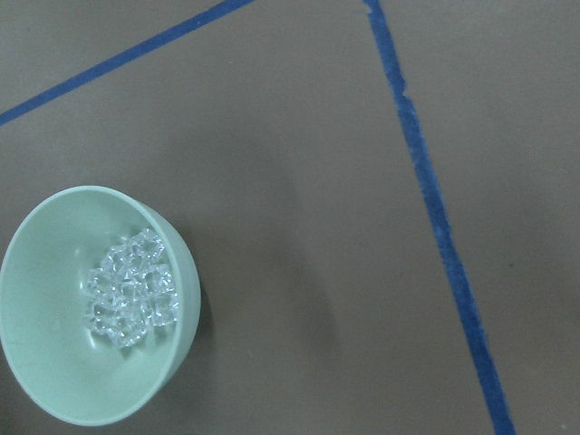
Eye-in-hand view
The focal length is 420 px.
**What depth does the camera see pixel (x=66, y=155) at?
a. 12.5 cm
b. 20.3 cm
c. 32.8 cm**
c

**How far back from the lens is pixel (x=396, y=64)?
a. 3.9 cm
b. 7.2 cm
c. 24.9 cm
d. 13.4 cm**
c

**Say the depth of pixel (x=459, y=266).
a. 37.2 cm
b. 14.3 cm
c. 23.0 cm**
c

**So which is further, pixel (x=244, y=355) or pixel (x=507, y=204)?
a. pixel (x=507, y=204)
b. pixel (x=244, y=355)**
b

